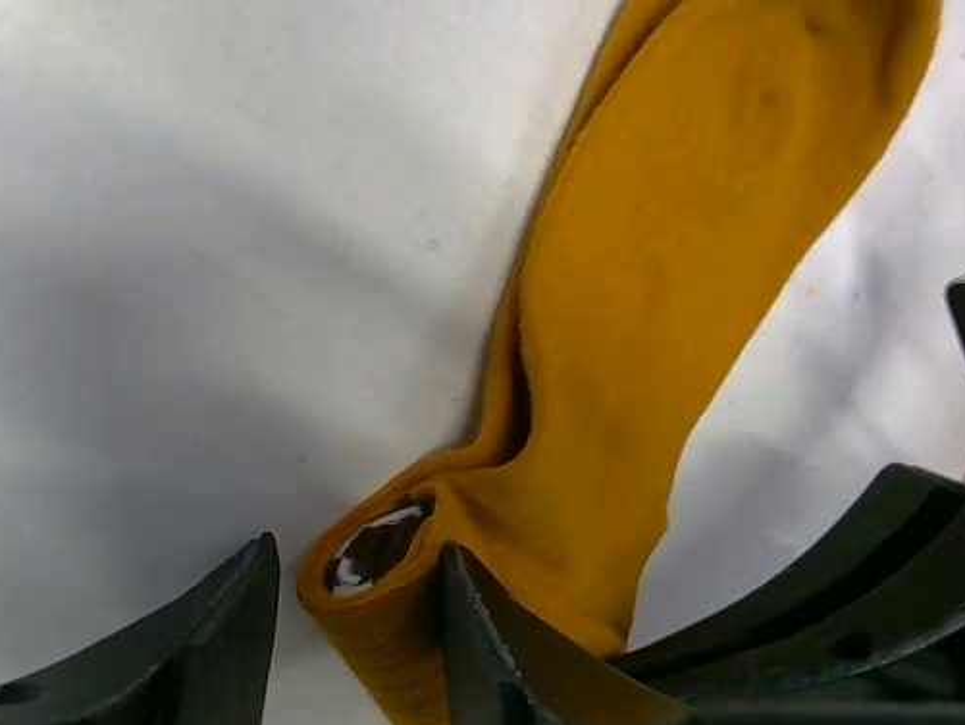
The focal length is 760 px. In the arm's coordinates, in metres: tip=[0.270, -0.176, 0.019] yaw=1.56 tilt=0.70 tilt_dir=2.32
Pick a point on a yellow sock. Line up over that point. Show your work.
Yellow sock: pixel (732, 120)
Spot straight below the gripper: (355, 556)
Gap right in the image ≈ 0.097 m
Gap up in the image ≈ 0.080 m
Image right, in the arm's axes = (cos(yaw), sin(yaw)) = (cos(1.56), sin(1.56)) = (0.011, 1.000)
Image up, in the arm's axes = (-sin(yaw), cos(yaw)) = (-1.000, 0.011)
Move = gap right * image right + gap up * image up = 0.097 * (0.011, 1.000) + 0.080 * (-1.000, 0.011) = (-0.079, 0.098) m
New position = tip + move = (0.270, -0.176) + (-0.079, 0.098) = (0.191, -0.078) m
Distance to move = sqrt((-0.079)^2 + 0.098^2) = 0.126 m
Already lined up (within 0.02 m)? 0.126 >= 0.02, so no
